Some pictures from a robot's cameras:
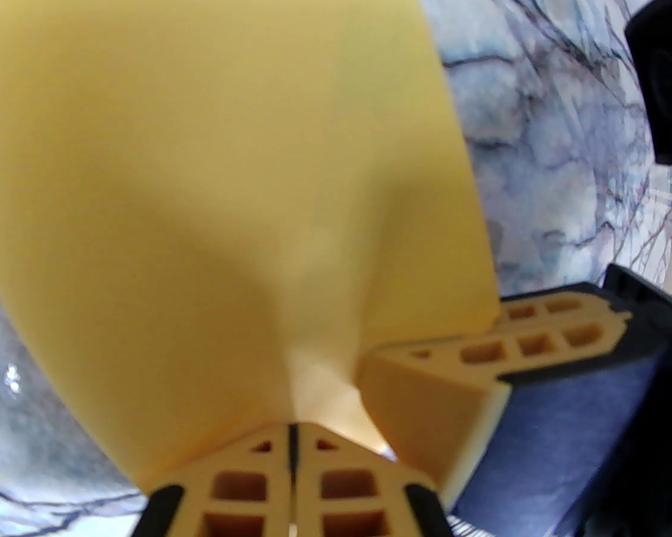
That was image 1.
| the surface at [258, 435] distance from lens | 8 cm |
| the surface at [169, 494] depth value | 6 cm |
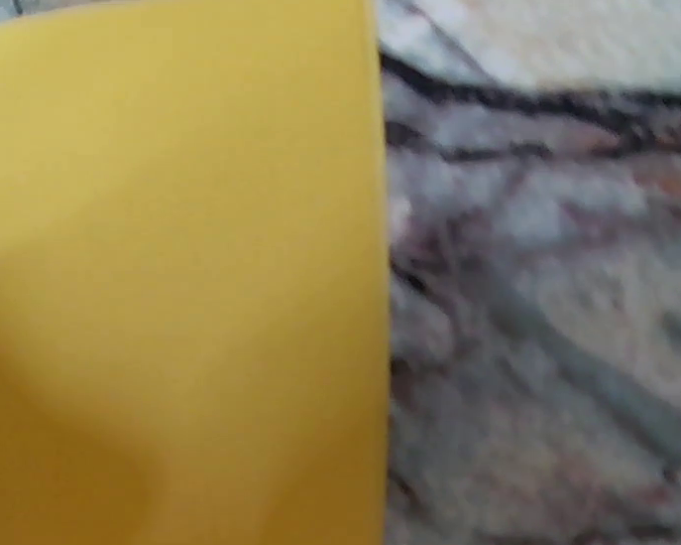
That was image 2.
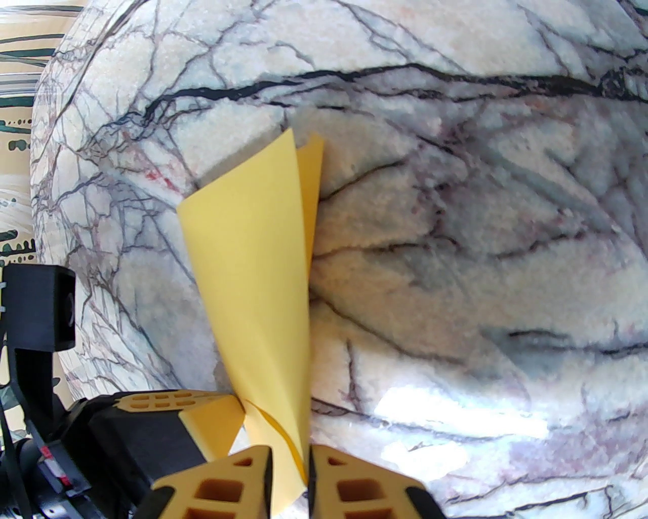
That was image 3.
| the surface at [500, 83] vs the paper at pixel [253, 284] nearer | the surface at [500, 83] |
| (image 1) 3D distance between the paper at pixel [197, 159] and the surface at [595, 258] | 20 cm |
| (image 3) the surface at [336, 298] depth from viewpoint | 12 cm |
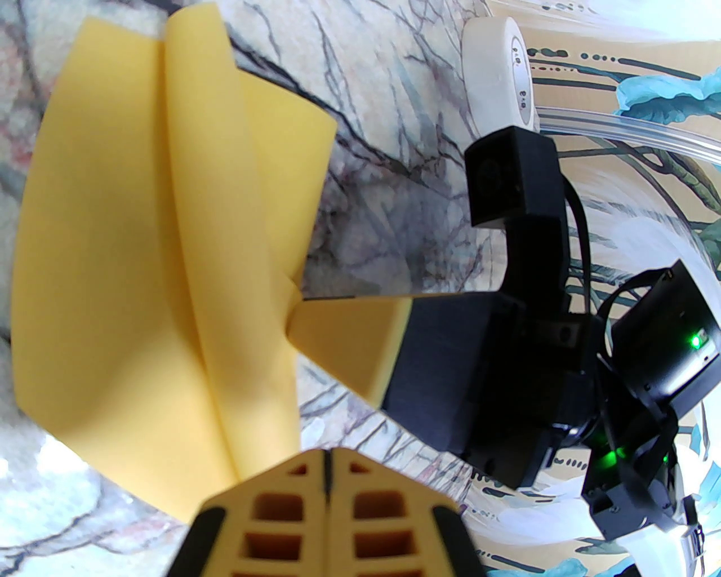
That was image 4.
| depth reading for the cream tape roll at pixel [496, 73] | 22 cm |
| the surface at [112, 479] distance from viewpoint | 9 cm |
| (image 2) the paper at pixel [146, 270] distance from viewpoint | 9 cm |
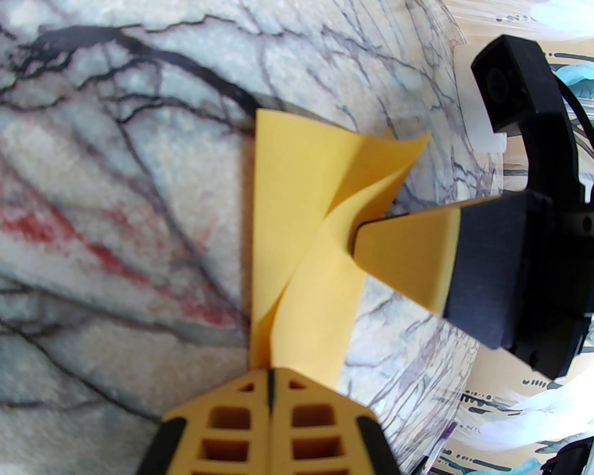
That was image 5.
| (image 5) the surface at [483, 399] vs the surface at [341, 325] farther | the surface at [483, 399] |
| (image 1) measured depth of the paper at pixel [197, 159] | 6 cm |
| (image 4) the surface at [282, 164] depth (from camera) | 12 cm |
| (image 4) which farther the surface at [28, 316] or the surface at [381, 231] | the surface at [381, 231] |
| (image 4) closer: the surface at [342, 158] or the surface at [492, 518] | the surface at [342, 158] |
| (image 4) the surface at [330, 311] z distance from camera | 12 cm |
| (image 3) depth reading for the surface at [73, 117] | 26 cm |
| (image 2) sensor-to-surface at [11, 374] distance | 9 cm |
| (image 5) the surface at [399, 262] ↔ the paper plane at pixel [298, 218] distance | 4 cm |
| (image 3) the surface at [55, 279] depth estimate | 13 cm |
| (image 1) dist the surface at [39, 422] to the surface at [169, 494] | 3 cm |
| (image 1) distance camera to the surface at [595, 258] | 18 cm |
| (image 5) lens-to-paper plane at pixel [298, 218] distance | 9 cm |
